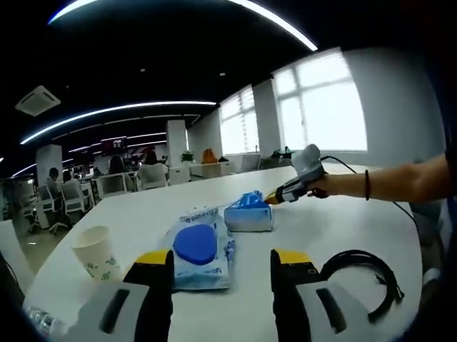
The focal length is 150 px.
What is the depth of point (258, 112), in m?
3.163
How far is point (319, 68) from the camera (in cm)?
168.3
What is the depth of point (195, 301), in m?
0.140
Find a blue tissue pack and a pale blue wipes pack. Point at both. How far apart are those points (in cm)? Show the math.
Blue tissue pack: at (250, 214), depth ≈ 31.2 cm
Pale blue wipes pack: at (203, 251), depth ≈ 22.8 cm
Gap in the image plane ≈ 9.8 cm
Depth gap = 31.2 - 22.8 = 8.4 cm
Distance = √(gap in the image plane² + depth gap²) = √(9.8² + 8.4²) = 12.9 cm
